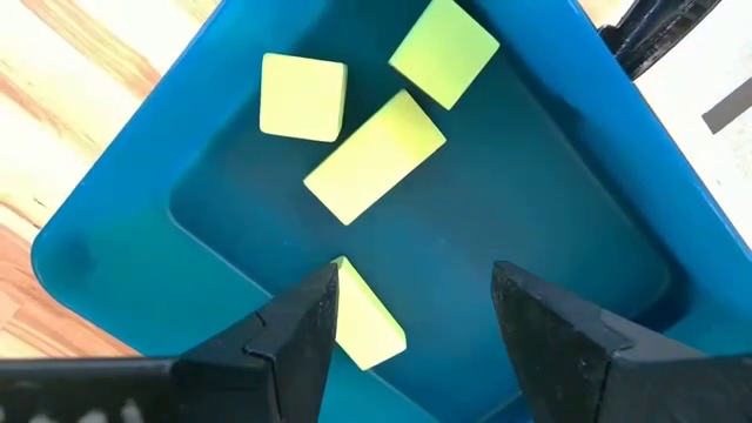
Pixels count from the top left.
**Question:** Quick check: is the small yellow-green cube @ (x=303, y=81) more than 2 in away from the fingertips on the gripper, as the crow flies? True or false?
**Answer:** True.

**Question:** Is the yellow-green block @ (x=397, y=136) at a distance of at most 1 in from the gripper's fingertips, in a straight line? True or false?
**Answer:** False.

